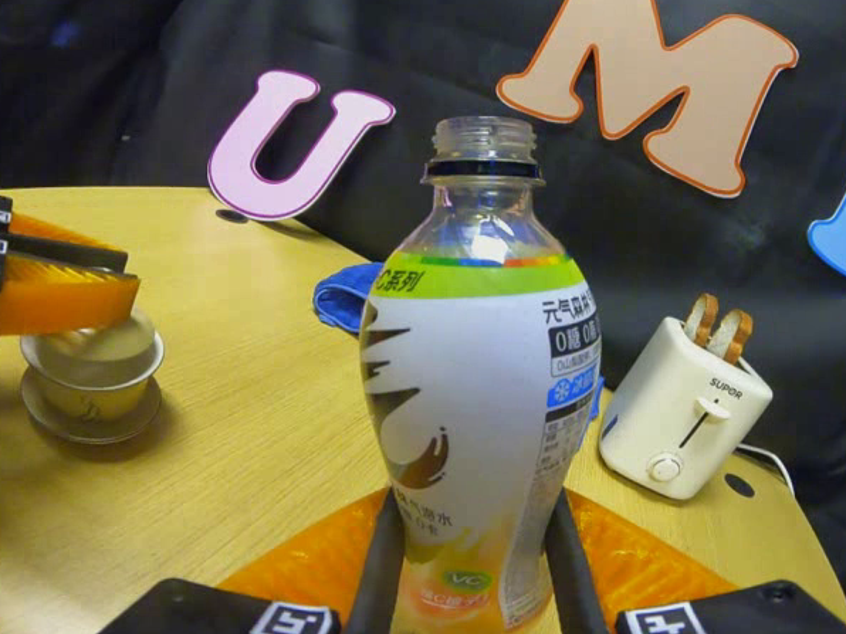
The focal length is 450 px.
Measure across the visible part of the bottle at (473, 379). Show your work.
True span ≈ 5.4 cm
Edges: (367, 395), (598, 362)
Apparent span = √((598 - 367)² + (395 - 362)²) = 233 px
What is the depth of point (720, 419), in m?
0.400
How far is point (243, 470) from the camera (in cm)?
25.0
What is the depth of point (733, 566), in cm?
32.4
